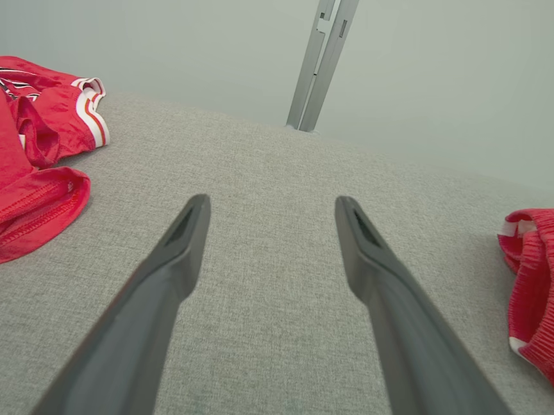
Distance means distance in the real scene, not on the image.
Question: How far off is point 165,61 from point 425,104?
Answer: 24.8 inches.

Question: Estimate depth: point 193,160.
Answer: 12.2 inches.

Question: I'm trying to tell which is farther from the camera, point 136,123 or point 165,61.
Answer: Point 165,61.

Question: Point 425,104 is how far from the camera?
Answer: 30.1 inches.

Question: How far does the camera sit from point 484,346?
Answer: 8.9 inches.

Question: From the camera's point of view, how much farther is point 224,80 than point 66,125?
Answer: 17.9 inches.

Question: How far off is point 136,123 from point 224,80?
Answer: 16.7 inches.

